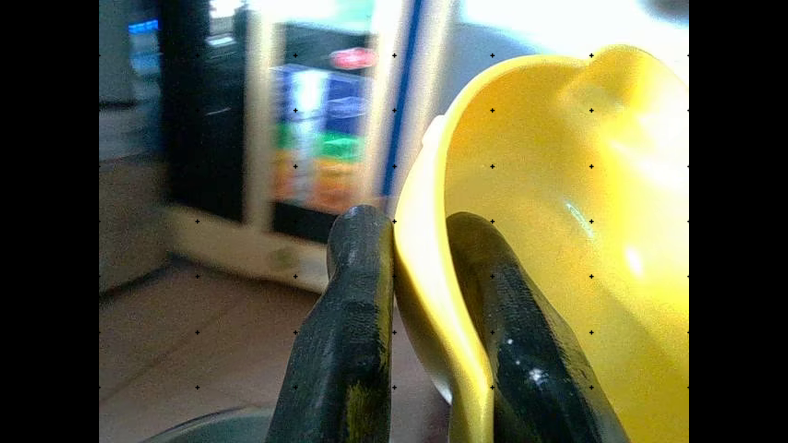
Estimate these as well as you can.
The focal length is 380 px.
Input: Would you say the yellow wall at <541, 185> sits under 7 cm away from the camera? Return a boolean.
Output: False
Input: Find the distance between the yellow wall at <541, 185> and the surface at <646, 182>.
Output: 4.0 cm.
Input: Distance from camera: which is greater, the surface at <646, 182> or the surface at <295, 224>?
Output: The surface at <295, 224>.
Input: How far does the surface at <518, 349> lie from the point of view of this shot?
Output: 5.7 cm.
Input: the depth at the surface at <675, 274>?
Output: 14.2 cm.
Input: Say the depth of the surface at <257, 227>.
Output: 30.0 cm.
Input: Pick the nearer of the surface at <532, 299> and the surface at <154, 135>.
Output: The surface at <532, 299>.
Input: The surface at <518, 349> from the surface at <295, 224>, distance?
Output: 25.6 cm.
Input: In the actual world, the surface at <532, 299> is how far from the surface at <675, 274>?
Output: 11.5 cm.
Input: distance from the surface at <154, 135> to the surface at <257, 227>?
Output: 10.9 cm.
